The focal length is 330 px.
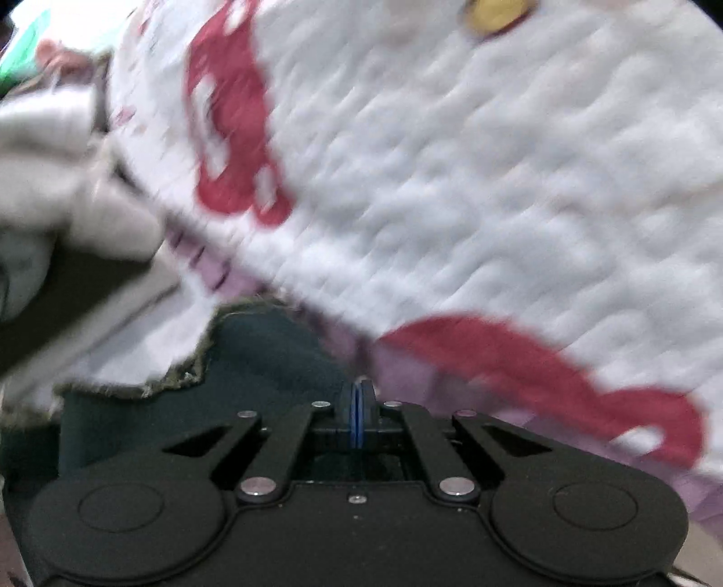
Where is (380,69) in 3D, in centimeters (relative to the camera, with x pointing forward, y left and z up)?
(13.4, -1.1, 11.9)

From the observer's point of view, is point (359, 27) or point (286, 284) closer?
point (359, 27)

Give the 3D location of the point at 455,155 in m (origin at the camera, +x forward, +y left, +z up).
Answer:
(0.131, -0.042, 0.068)

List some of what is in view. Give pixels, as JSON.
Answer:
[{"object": "jeans", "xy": [253, 361]}]

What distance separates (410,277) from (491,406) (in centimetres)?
8.1

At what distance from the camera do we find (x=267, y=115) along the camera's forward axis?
209mm

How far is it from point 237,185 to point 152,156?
0.23 metres

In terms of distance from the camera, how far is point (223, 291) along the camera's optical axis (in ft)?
1.03

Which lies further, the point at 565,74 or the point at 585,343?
the point at 585,343

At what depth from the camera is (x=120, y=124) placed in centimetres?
42.0

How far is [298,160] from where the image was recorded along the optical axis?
0.683 ft

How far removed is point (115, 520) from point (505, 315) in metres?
0.15

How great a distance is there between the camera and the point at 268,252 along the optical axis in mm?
266

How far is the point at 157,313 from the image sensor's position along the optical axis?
29.2 centimetres

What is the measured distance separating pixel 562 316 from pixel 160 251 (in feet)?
1.08

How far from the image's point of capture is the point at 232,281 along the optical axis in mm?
310

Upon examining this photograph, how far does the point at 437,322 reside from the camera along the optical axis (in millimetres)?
173

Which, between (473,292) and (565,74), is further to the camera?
(473,292)
